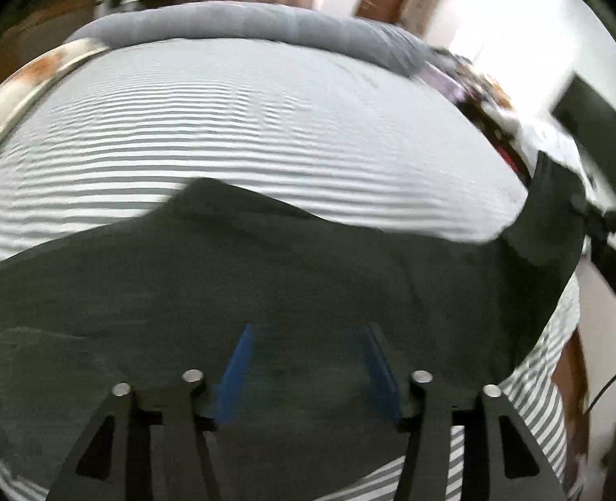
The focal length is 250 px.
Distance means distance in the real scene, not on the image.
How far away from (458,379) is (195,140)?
0.384m

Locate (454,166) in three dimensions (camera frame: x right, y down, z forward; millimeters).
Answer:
(291, -170, 424)

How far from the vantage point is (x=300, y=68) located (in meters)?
0.495

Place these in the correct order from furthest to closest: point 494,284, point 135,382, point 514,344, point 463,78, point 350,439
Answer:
1. point 463,78
2. point 494,284
3. point 514,344
4. point 350,439
5. point 135,382

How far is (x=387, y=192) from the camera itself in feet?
0.968

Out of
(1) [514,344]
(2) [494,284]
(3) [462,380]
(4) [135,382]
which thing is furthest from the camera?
(2) [494,284]

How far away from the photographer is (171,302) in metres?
0.156

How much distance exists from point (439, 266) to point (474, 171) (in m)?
0.364

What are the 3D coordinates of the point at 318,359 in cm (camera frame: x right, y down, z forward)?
(0.8, 7.9, 17.2)

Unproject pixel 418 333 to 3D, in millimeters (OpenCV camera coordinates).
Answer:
(102, 75, 207)

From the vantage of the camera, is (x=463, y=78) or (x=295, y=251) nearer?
(x=295, y=251)

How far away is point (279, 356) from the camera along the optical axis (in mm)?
164

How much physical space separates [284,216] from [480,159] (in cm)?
62.6

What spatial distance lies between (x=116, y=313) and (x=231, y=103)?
0.324 metres

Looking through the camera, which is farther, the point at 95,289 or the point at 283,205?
the point at 283,205

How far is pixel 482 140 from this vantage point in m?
0.706

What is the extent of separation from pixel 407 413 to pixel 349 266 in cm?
16.5

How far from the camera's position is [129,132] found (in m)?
0.240

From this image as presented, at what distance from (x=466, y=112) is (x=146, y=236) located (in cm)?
224.0

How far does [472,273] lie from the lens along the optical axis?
0.877 ft

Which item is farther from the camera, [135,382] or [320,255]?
[320,255]

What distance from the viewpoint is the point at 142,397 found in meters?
0.059

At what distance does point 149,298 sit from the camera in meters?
0.151
